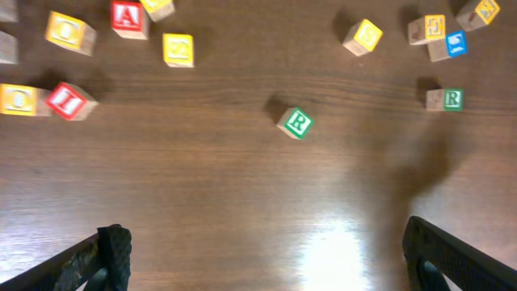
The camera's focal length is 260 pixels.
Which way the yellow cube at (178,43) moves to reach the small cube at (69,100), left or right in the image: left.
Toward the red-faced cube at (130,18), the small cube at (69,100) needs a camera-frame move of 0.064 m to the right, 0.089 m up and 0.003 m forward.
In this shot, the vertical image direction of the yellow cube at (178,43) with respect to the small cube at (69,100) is up.
